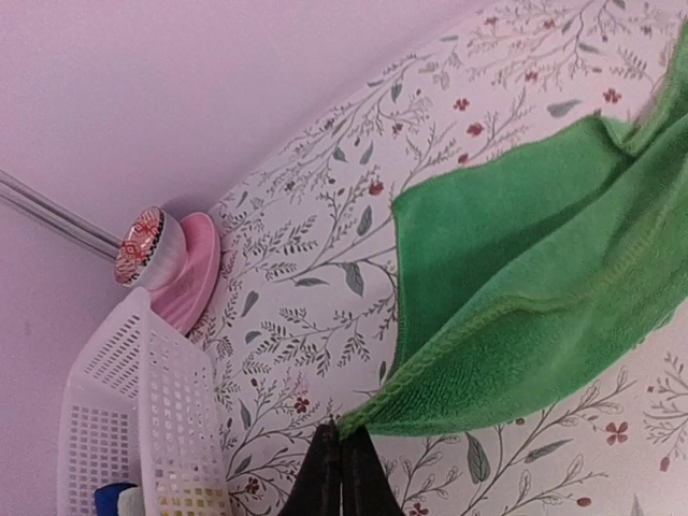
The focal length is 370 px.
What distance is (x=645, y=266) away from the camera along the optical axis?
146 mm

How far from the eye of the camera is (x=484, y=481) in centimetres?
17.7

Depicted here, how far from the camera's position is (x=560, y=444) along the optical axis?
16.1 centimetres

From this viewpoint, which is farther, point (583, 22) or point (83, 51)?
point (83, 51)

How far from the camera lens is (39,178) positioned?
1.397 feet

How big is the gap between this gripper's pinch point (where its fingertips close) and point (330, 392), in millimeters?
183

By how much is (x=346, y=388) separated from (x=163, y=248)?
0.979 feet

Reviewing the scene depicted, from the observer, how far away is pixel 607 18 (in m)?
0.25

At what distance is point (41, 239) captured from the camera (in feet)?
1.48

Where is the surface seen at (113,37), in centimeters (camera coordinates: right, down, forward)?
(-26.7, -25.4, 32.3)

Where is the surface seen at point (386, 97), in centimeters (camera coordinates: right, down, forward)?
(5.2, -17.7, 38.9)

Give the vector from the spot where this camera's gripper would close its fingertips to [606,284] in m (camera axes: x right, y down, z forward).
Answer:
(0.137, -0.036, 0.061)

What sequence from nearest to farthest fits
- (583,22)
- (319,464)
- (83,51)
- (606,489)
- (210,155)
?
(319,464), (606,489), (583,22), (83,51), (210,155)

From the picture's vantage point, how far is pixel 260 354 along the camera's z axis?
1.085 ft

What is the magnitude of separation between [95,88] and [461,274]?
1.535 ft

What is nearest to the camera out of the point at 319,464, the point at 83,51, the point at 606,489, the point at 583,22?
the point at 319,464

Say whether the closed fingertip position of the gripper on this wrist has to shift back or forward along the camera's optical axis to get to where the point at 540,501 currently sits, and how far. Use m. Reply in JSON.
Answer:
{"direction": "forward", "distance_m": 0.058}

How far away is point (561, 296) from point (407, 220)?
147mm

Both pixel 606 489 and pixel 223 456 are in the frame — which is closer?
pixel 606 489

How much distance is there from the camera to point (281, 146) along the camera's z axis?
487 millimetres

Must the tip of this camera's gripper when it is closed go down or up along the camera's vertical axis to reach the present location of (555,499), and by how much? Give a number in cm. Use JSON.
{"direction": "down", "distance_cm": 8.5}

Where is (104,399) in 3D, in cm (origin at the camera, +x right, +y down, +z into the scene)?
(-31.8, 19.7, 39.7)

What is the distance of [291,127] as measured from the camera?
0.48 m

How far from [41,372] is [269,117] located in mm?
469

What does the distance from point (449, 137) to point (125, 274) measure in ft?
1.48

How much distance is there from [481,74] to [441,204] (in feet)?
0.53

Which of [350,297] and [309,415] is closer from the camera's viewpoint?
[309,415]
